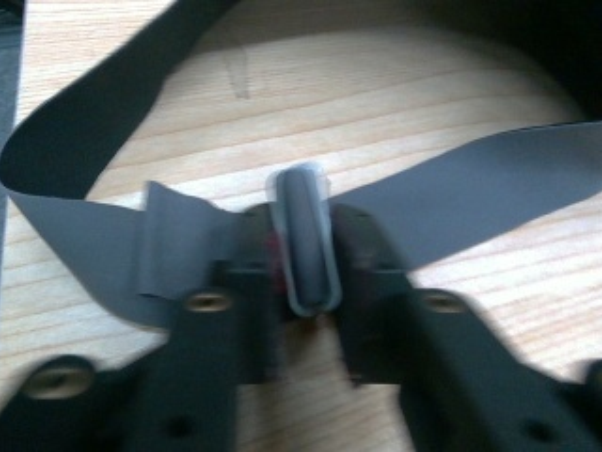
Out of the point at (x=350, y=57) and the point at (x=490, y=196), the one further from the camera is the point at (x=350, y=57).
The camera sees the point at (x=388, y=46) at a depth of sixteen centimetres.
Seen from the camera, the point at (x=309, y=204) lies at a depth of ten centimetres.
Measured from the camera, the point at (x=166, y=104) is fourteen centimetres away.
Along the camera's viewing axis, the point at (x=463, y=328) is seven centimetres out.
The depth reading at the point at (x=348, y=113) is fourteen centimetres.
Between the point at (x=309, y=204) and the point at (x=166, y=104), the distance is eight centimetres.
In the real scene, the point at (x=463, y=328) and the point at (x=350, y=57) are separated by twelve centimetres, point to point.
